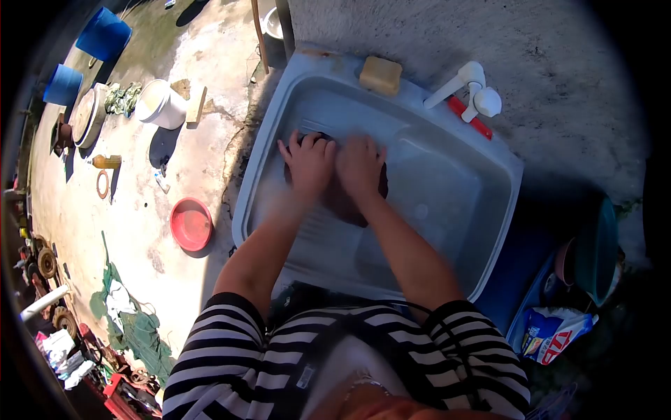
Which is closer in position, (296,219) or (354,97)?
(296,219)

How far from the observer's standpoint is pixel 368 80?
0.408m

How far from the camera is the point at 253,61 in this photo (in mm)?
1336

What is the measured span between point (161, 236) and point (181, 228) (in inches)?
14.10

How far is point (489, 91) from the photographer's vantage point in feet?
0.691

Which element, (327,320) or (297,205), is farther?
(297,205)

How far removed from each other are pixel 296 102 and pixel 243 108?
3.969 feet

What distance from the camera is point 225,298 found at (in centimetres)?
26.1

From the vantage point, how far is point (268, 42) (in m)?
1.295

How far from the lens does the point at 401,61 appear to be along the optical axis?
1.276 ft

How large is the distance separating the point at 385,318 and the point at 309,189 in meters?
0.271

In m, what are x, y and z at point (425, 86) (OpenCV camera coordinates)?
(0.243, -0.314, 0.454)

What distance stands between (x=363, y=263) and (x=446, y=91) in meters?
0.462

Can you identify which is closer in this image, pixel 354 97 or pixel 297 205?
pixel 297 205

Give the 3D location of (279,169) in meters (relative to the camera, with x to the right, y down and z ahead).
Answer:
(-0.127, -0.092, 0.509)

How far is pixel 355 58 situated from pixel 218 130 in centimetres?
138.0

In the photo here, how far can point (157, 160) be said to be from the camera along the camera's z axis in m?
1.365

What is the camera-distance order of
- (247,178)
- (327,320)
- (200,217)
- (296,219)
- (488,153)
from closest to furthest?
(327,320) < (296,219) < (247,178) < (488,153) < (200,217)

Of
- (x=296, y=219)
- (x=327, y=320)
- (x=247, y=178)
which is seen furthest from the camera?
(x=247, y=178)

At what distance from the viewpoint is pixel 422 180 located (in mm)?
717

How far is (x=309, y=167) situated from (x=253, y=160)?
0.147 metres

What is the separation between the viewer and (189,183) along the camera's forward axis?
1616mm

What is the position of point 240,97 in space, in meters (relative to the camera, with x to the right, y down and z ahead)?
(-0.708, -0.861, 1.408)
